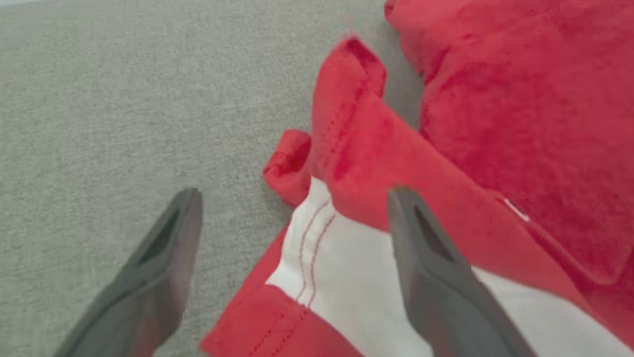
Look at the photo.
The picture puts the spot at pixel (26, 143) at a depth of 8.0 in.
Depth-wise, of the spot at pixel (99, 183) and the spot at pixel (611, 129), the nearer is the spot at pixel (611, 129).
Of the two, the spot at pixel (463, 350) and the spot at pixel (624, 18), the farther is the spot at pixel (624, 18).
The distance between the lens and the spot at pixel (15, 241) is 6.6 in.
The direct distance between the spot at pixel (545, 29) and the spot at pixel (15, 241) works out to 8.2 in.
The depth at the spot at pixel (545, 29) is 6.5 in.
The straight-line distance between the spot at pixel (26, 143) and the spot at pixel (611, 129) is 9.2 in.
